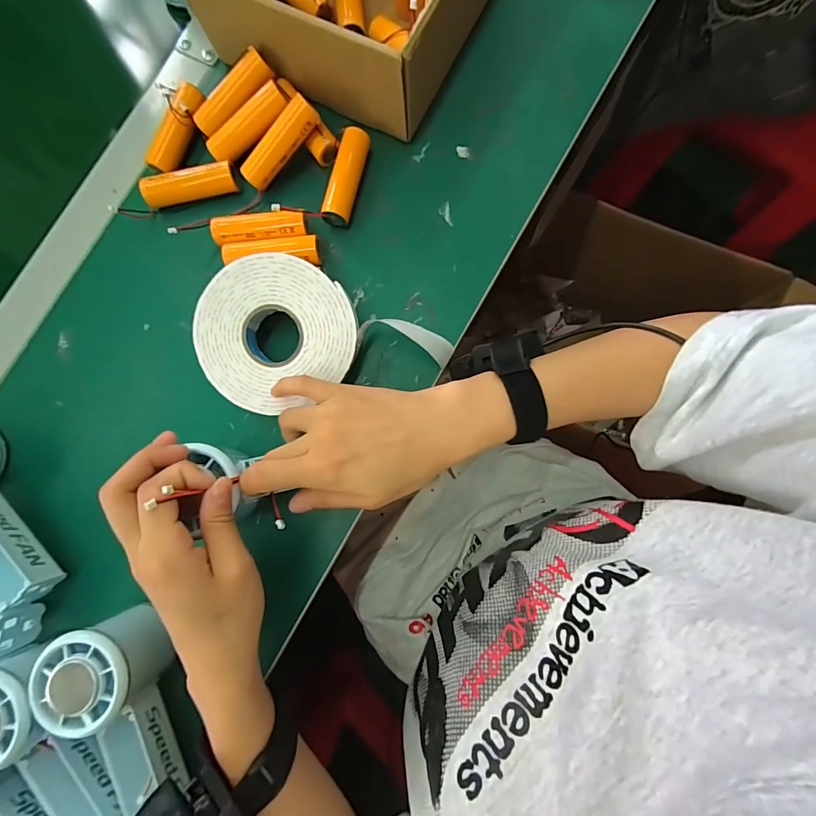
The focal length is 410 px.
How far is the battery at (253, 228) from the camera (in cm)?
31.6
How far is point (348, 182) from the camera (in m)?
0.307
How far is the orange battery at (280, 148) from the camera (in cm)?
30.8
